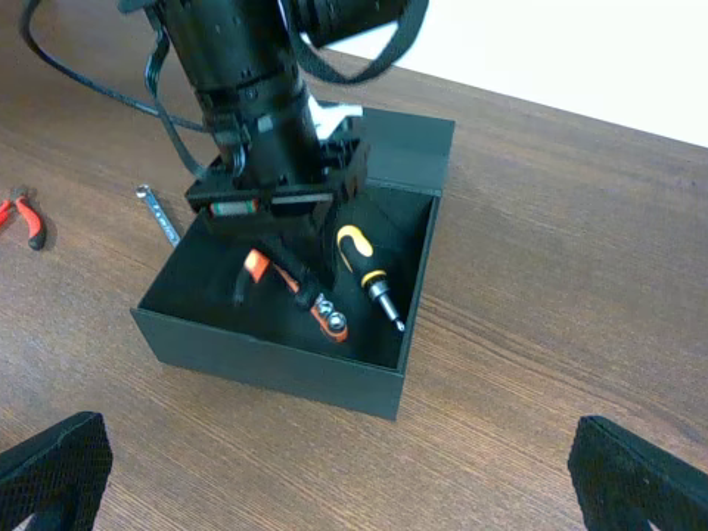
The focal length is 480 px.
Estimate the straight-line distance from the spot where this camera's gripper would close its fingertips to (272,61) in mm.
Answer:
197

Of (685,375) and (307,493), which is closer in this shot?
(307,493)

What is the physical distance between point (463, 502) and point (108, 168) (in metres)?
0.520

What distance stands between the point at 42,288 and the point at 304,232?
0.323m

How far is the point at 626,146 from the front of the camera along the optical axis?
0.618 metres

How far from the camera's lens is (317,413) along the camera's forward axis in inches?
14.91

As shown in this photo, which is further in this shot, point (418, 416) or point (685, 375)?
point (685, 375)

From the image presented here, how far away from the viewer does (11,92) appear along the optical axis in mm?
668

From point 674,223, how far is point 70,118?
0.757 metres

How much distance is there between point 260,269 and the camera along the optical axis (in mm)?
367

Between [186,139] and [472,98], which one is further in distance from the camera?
[472,98]

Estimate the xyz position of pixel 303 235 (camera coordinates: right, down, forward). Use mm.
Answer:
(-30, -18, 283)

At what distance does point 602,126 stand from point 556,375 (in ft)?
1.316

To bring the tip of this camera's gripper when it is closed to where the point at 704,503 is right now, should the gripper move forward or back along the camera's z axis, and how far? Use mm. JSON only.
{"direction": "back", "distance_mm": 31}

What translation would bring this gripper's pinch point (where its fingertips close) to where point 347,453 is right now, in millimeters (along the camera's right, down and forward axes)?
(-2, 107, 264)

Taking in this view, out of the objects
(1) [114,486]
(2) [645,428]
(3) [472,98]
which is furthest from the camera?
(3) [472,98]

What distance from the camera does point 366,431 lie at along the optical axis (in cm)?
37.1

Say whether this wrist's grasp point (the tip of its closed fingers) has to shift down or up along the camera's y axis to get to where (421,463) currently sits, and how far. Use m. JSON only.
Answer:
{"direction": "down", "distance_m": 0.113}

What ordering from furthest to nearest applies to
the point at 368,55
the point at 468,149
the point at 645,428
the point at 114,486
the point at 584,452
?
the point at 368,55 > the point at 468,149 > the point at 645,428 > the point at 114,486 > the point at 584,452

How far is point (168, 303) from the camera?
0.382m

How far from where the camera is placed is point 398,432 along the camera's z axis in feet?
1.219

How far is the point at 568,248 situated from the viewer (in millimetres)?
501

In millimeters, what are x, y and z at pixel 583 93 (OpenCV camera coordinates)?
(308, -231, 648)

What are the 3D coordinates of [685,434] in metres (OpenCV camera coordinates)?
(0.258, 0.132, 0.379)

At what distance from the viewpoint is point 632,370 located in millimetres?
412

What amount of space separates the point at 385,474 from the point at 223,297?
0.210 metres

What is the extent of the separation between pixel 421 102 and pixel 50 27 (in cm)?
65.5
